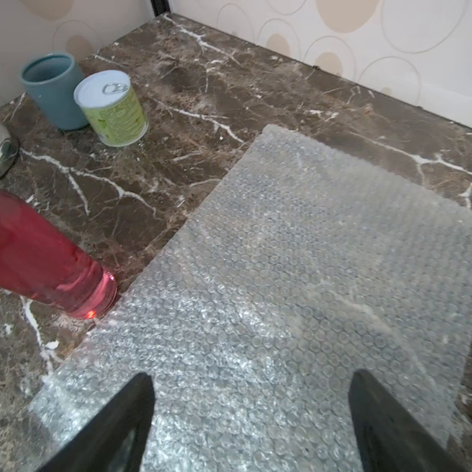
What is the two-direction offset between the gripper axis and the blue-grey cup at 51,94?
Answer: To center the blue-grey cup at 51,94 on the tool axis, the gripper moves 0.272 m to the left and 0.086 m up.
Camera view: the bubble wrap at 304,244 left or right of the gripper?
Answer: To center on the bubble wrap at 304,244, the arm must translate right.
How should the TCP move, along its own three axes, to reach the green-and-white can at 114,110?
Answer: The displacement from the fingertips to the green-and-white can at 114,110 in the end-effector frame is 0.182 m to the left, 0.069 m up and 0.311 m forward.
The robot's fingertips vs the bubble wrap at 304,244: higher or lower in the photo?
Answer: In the photo, the robot's fingertips appear lower than the bubble wrap at 304,244.
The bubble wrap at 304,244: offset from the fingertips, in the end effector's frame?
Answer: In the end effector's own frame, reaching the bubble wrap at 304,244 takes a move of 0.057 m to the right, 0.055 m down and 0.200 m forward.
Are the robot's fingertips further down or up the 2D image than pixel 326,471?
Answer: In the 2D image, the robot's fingertips appear further up.
